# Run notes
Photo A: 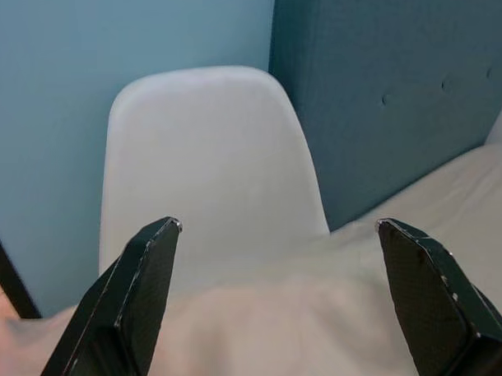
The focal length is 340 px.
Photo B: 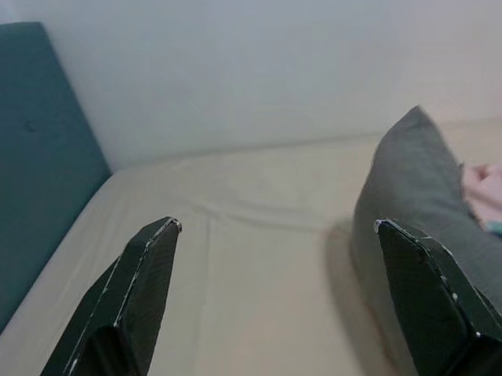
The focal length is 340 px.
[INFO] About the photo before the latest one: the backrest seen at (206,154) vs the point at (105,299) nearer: point at (105,299)
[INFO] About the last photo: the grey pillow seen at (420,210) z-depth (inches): 14
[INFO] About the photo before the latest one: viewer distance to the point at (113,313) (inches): 3
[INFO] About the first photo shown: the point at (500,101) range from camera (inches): 37
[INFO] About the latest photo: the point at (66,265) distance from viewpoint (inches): 29
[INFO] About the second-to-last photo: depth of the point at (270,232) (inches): 21
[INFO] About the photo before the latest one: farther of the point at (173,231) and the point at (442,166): point at (442,166)
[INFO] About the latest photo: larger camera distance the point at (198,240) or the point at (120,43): point at (120,43)
